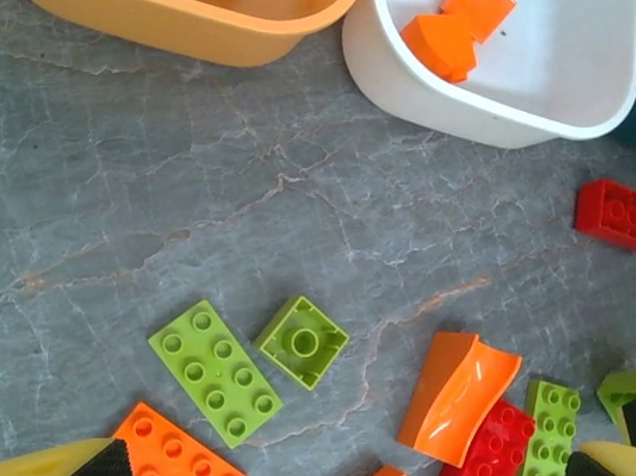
1. Say someone nudges the curved orange brick at (467, 374) straight toward the middle of the picture. Would it slide left or right?
left
2. From the camera's view, does the curved orange brick at (467, 374) add to the count of things on the gripper's left side?
no
